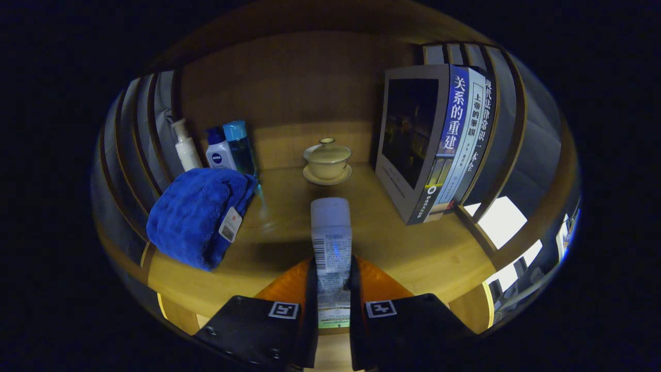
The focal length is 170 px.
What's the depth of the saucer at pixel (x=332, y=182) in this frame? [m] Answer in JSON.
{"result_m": 0.31}
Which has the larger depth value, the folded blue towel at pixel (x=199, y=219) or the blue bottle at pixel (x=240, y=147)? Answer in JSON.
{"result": "blue bottle"}
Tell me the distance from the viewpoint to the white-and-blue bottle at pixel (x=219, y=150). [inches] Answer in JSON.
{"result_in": 10}
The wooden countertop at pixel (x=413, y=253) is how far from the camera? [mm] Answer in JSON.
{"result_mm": 192}
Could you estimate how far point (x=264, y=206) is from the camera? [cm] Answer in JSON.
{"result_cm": 27}
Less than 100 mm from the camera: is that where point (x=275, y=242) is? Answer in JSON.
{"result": false}
